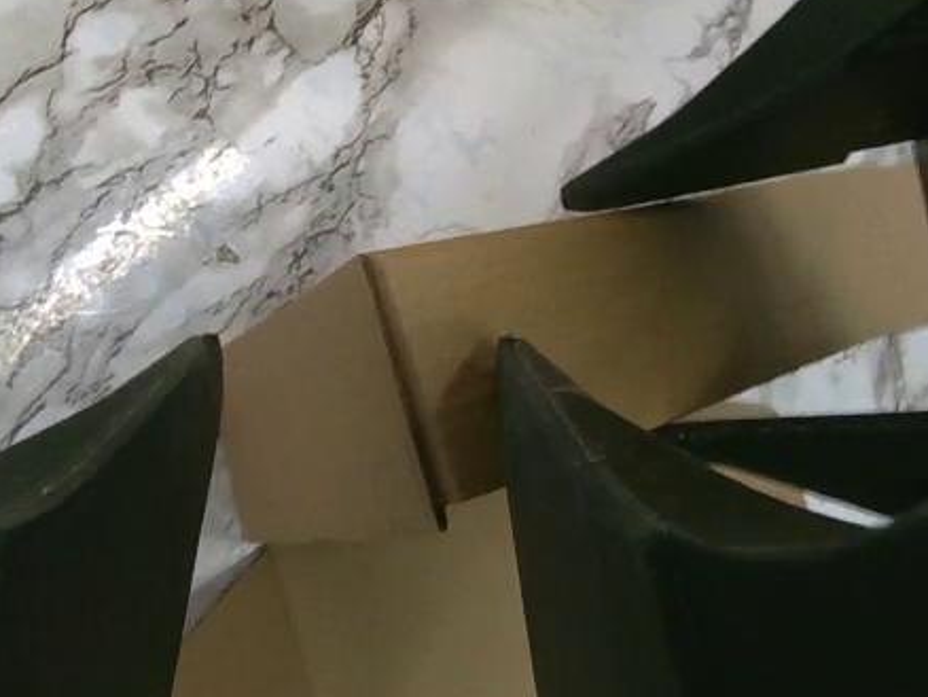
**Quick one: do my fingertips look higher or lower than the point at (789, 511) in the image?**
higher

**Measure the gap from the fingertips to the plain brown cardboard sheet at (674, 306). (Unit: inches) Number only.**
2.8

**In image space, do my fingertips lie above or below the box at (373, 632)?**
above

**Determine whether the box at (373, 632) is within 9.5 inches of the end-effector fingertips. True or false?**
true

